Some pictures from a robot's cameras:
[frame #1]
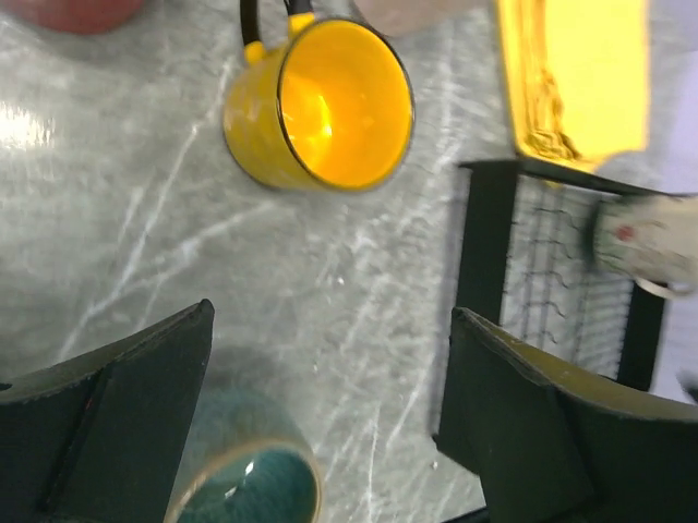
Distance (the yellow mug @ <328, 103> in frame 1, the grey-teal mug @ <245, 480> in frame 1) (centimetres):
26.6
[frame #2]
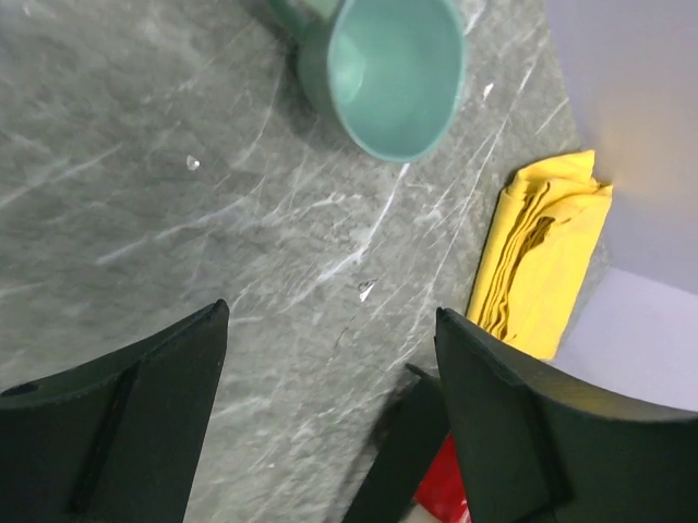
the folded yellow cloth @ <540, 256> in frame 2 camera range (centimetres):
47.1
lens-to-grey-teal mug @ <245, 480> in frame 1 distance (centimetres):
29.8
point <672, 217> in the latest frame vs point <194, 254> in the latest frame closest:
point <194, 254> in the latest frame
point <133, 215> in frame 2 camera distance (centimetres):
20.6
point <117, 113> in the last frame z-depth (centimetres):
18.6
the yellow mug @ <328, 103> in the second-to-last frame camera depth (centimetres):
28.5
